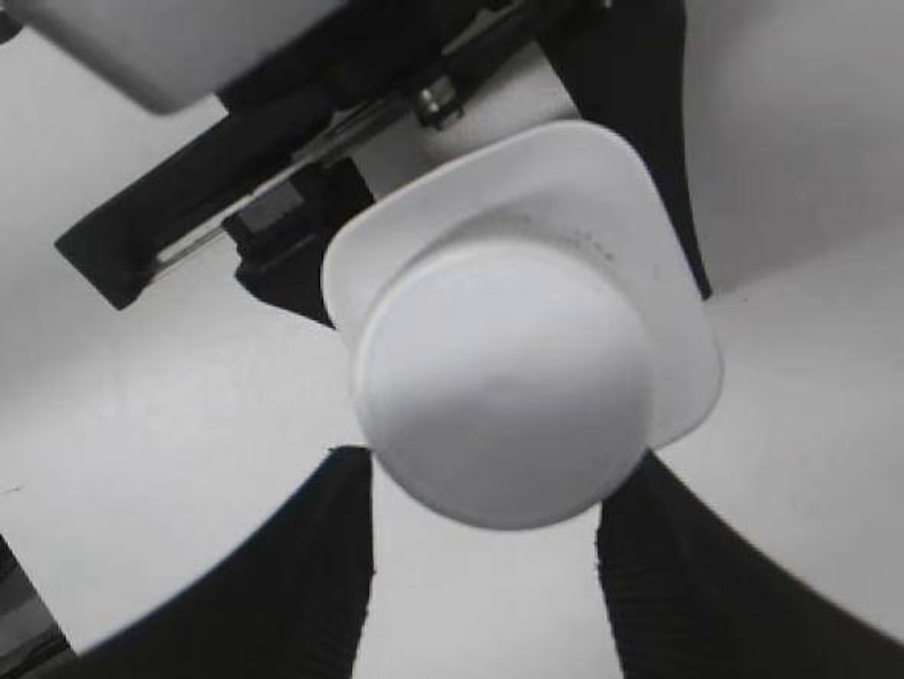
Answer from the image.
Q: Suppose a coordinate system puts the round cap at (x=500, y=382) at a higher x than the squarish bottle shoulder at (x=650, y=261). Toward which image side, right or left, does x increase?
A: Left
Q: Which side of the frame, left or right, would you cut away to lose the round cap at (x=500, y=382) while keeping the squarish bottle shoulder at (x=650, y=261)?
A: Left
